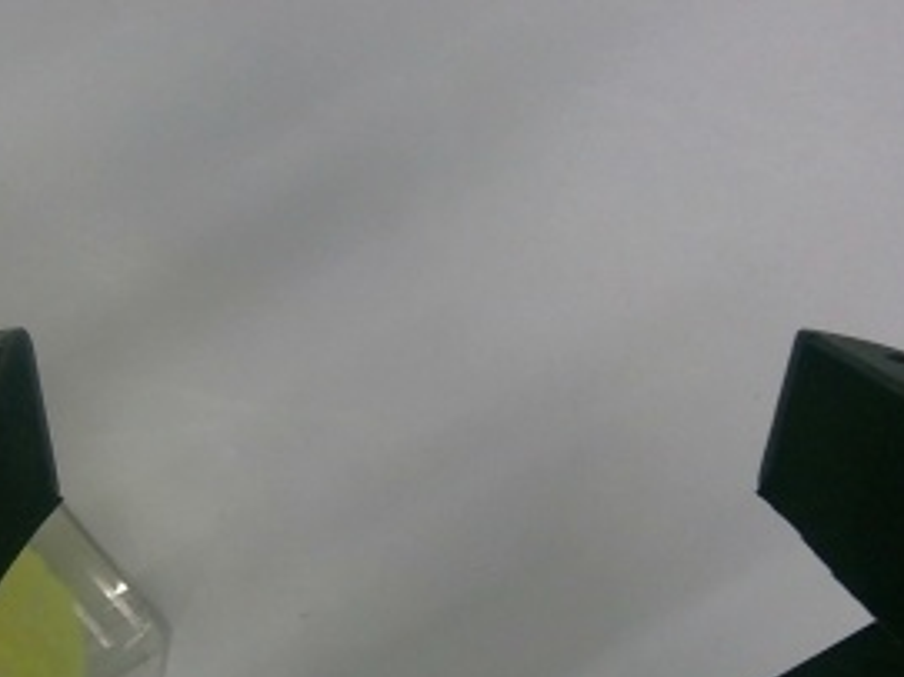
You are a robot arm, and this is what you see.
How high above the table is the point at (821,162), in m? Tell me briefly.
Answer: The point at (821,162) is 0.000 metres above the table.
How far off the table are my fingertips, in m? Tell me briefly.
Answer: The tool tip's height over the table is 0.088 metres.
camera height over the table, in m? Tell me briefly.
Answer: The lens's height over the table is 0.191 metres.
